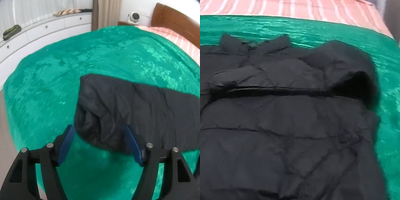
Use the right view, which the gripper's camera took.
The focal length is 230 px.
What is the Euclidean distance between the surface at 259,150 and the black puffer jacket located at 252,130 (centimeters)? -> 3.3 cm
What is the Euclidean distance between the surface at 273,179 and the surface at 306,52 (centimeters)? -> 41.6 cm
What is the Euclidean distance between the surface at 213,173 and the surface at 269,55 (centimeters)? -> 40.1 cm
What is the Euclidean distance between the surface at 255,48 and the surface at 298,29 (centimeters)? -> 42.1 cm
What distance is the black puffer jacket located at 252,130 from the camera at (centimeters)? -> 27.8 cm
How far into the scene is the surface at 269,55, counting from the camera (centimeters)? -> 58.1 cm
